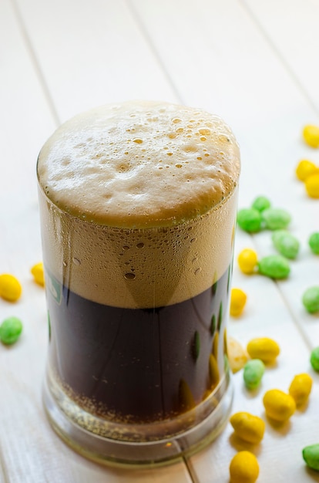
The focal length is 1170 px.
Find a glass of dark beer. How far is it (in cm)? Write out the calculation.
Location: (139, 280)
Opposite edges: (135, 462), (142, 104)
Apparent size = √((142 − 135)² + (462 − 104)²) = 358 px
True size ≈ 14.8 cm
Distance from the camera = focal length × true size / apparent size = 1170 × 14.8 / 358 = 48.4 cm
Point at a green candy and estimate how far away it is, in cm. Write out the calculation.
Location: (253, 373)
Opposite edges: (250, 389), (256, 359)
Apparent size = √((256 − 250)² + (389 − 359)²) = 31 px
True size ≈ 1.5 cm
Distance from the camera = focal length × true size / apparent size = 1170 × 1.5 / 31 = 56.6 cm
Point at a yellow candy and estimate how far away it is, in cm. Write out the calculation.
Location: (248, 427)
Opposite edges: (231, 416), (263, 437)
Apparent size = √((263 − 231)² + (437 − 416)²) = 38 px
True size ≈ 1.7 cm
Distance from the camera = focal length × true size / apparent size = 1170 × 1.7 / 38 = 52.3 cm
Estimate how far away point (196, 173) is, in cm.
46.8
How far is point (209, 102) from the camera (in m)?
0.722
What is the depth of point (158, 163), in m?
0.472
